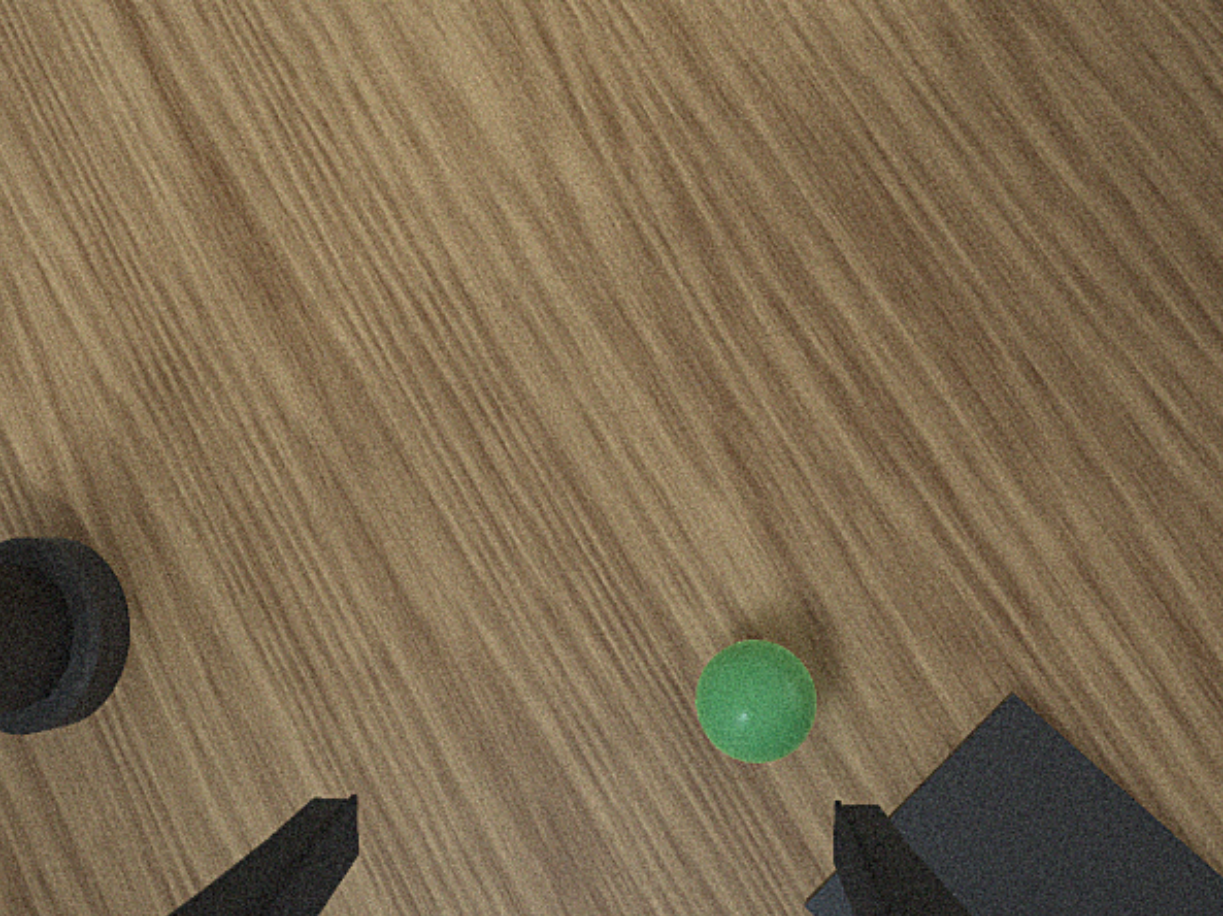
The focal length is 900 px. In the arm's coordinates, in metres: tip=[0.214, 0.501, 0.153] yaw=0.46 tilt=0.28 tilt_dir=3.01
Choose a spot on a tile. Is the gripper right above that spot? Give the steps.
Tile: at (1065, 869)
Going straight down, the gripper lands at: (727, 694)
Gap right in the image ≈ 0.110 m
Gap up in the image ≈ -0.059 m
Image right, in the arm's axes = (cos(yaw), sin(yaw)) = (cos(0.46), sin(0.46)) = (0.896, 0.444)
Image up, in the arm's axes = (-sin(yaw), cos(yaw)) = (-0.444, 0.896)
Move = gap right * image right + gap up * image up = 0.110 * (0.896, 0.444) + (-0.059) * (-0.444, 0.896) = (0.125, -0.004) m
Target = tip + move = (0.214, 0.501) + (0.125, -0.004) = (0.339, 0.497) m
Distance to move = sqrt(0.125^2 + (-0.004)^2) = 0.125 m
Lined up (within 0.02 m)? 0.125 >= 0.02, so no
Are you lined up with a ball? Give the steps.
Ball: at (755, 702)
Going straight down, the gripper lands at: (727, 694)
Gap right in the image ≈ 0.010 m
Gap up in the image ≈ -0.002 m
Image right, in the arm's axes = (cos(yaw), sin(yaw)) = (cos(0.46), sin(0.46)) = (0.896, 0.444)
Image up, in the arm's axes = (-sin(yaw), cos(yaw)) = (-0.444, 0.896)
Move = gap right * image right + gap up * image up = 0.010 * (0.896, 0.444) + (-0.002) * (-0.444, 0.896) = (0.010, 0.003) m
Target = tip + move = (0.214, 0.501) + (0.010, 0.003) = (0.224, 0.504) m
Distance to move = sqrt(0.010^2 + 0.003^2) = 0.010 m
Lined up (within 0.02 m)? 0.010 < 0.02, so yes
